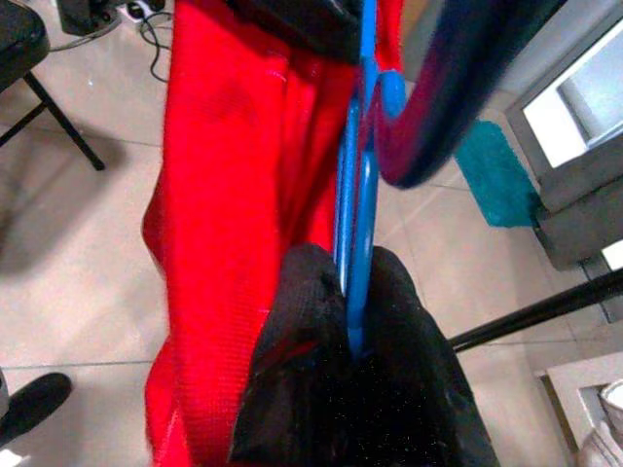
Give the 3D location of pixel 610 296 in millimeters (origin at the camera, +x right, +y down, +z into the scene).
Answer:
(305, 69, 393)

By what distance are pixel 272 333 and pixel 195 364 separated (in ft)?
0.098

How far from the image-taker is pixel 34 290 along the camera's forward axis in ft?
2.349

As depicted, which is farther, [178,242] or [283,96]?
[283,96]

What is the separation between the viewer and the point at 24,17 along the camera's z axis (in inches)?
22.76

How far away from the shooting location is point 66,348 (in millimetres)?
691

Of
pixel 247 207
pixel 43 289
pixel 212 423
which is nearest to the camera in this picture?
pixel 212 423

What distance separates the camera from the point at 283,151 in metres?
0.128

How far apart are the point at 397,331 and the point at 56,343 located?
0.803 m

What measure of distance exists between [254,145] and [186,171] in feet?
0.076

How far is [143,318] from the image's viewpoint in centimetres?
75.7

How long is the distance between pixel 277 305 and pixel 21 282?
2.752 ft

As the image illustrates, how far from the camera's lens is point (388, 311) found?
6.8 cm

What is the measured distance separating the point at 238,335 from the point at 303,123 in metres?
0.075

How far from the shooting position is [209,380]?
8.4cm

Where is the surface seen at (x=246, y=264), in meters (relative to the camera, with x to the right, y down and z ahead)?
(-0.016, 0.009, 0.098)

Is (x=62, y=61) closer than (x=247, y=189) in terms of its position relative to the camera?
No

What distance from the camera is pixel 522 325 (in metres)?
0.488

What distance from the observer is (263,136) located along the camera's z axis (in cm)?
11.8

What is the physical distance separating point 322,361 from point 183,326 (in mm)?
41

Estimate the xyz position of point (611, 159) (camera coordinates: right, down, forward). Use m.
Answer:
(0.825, -0.191, 1.060)

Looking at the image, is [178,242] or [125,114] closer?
[178,242]

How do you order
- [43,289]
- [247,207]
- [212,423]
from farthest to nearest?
[43,289], [247,207], [212,423]
